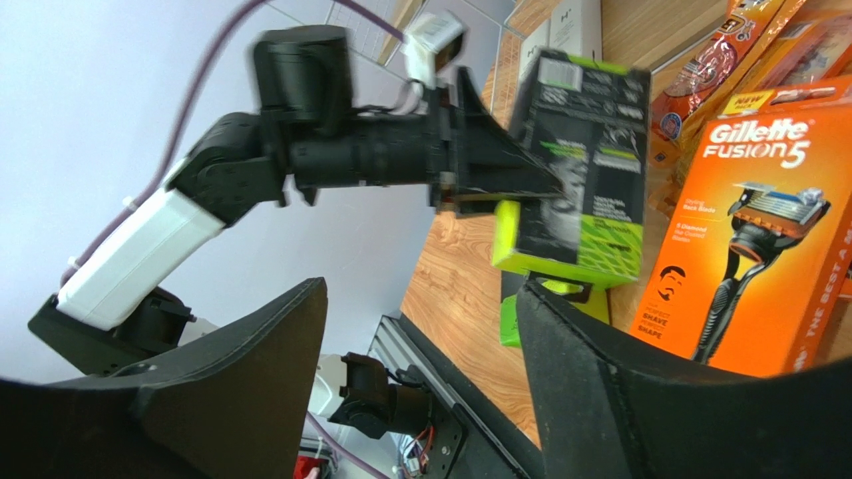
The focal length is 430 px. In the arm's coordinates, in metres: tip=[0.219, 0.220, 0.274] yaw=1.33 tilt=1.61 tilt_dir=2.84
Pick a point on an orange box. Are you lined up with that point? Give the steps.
Orange box: at (760, 229)
Going straight down, the gripper lands at: (770, 411)
Gap right in the picture: about 0.048 m, ignoring height (the point only appears left of the landing spot because of the viewpoint)
Gap up in the picture: about 0.094 m
Picture right, in the arm's axes = (cos(yaw), sin(yaw)) = (cos(1.33), sin(1.33)) = (0.238, 0.971)
Picture up, in the arm's axes = (-sin(yaw), cos(yaw)) = (-0.971, 0.238)
Move = gap right * picture right + gap up * picture up = 0.048 * (0.238, 0.971) + 0.094 * (-0.971, 0.238) = (-0.080, 0.069) m
New position = tip + move = (0.219, 0.220) + (-0.080, 0.069) = (0.139, 0.289) m
Distance to move = sqrt((-0.080)^2 + 0.069^2) = 0.106 m
Lined up (within 0.02 m)? 0.106 >= 0.02, so no
